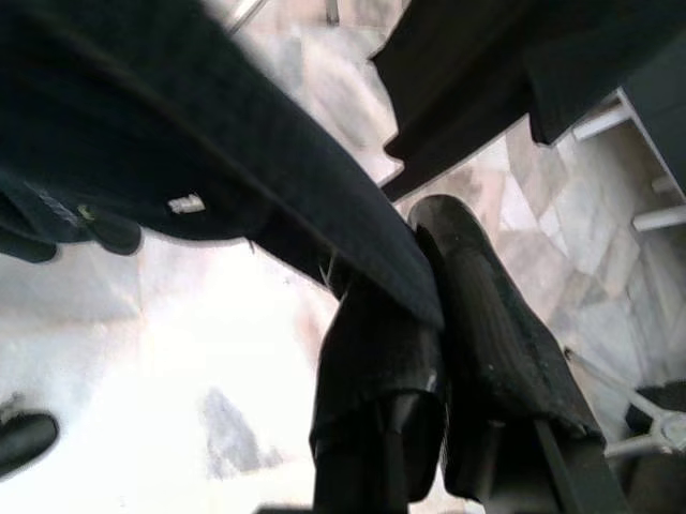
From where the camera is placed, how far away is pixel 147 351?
0.68 metres

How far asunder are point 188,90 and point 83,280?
0.69 metres

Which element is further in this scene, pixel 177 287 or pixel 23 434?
pixel 177 287

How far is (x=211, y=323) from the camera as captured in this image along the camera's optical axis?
2.413ft

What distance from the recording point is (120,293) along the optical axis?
676 millimetres

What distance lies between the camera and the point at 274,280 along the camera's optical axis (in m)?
0.81

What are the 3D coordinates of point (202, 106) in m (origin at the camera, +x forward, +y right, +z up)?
(0.081, -0.027, 0.027)

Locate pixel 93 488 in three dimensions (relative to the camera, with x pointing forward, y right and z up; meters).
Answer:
(0.605, -0.363, -0.347)

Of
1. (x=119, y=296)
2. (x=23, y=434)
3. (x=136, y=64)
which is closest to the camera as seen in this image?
(x=136, y=64)

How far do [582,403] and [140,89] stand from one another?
0.299ft

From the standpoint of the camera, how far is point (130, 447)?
0.64m

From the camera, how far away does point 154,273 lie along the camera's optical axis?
0.71 metres

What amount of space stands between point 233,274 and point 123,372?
0.23 metres

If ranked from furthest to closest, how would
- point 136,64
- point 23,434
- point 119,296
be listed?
point 119,296 → point 23,434 → point 136,64

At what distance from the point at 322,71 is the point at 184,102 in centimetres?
94.3

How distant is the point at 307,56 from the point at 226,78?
37.11 inches

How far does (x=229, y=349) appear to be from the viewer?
74.0cm

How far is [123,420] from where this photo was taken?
2.101 ft

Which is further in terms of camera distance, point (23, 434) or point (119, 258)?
point (119, 258)

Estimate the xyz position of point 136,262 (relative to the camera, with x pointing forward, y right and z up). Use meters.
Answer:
(0.698, -0.344, -0.024)

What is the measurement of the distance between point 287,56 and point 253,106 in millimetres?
920

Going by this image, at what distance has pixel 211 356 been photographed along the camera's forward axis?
724mm

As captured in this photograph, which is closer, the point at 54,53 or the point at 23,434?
the point at 54,53
